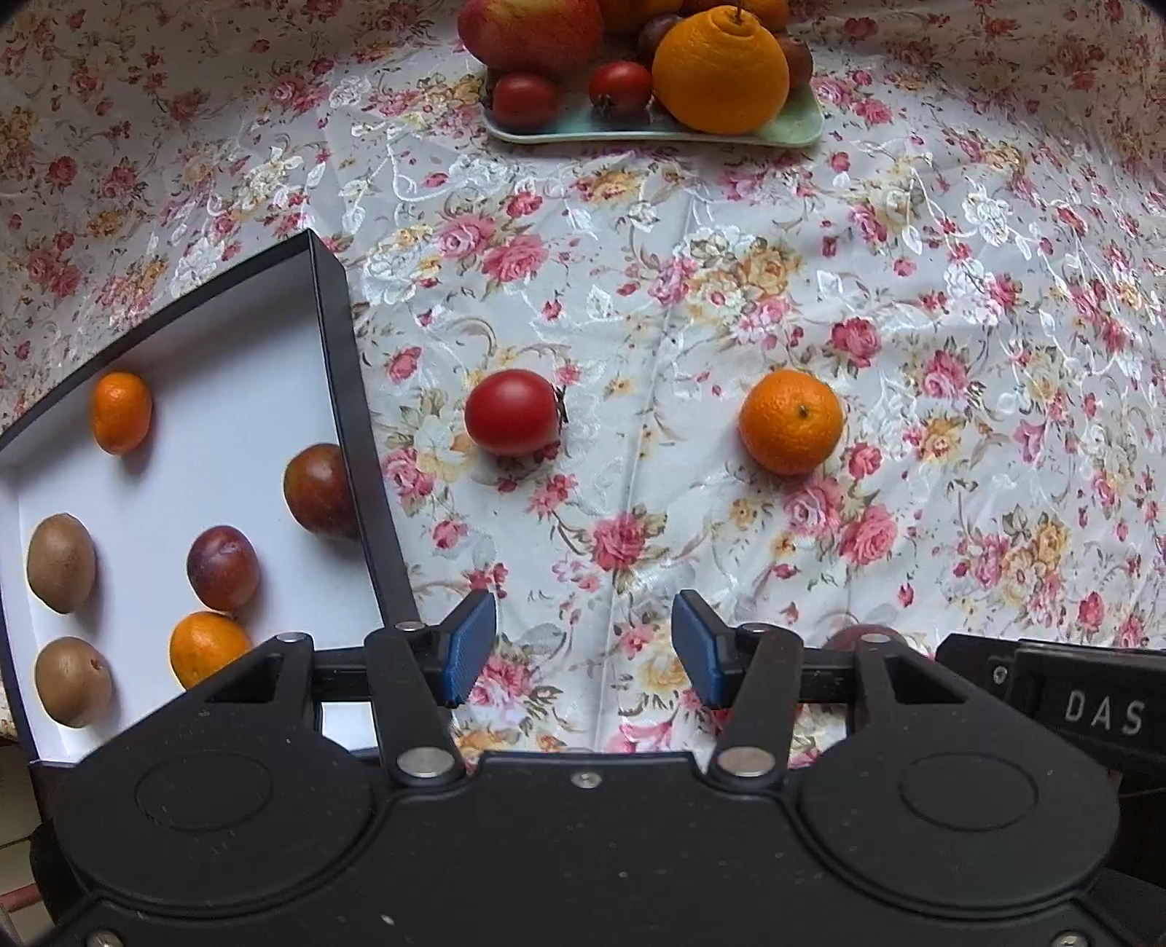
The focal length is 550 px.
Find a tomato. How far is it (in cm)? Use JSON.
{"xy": [511, 409], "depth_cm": 19.4}
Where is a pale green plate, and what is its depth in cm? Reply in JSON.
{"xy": [799, 126], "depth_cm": 23.5}
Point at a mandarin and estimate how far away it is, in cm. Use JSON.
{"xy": [791, 416], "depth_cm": 18.6}
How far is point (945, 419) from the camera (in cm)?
21.2
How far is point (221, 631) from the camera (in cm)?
18.5
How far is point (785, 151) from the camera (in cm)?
23.9
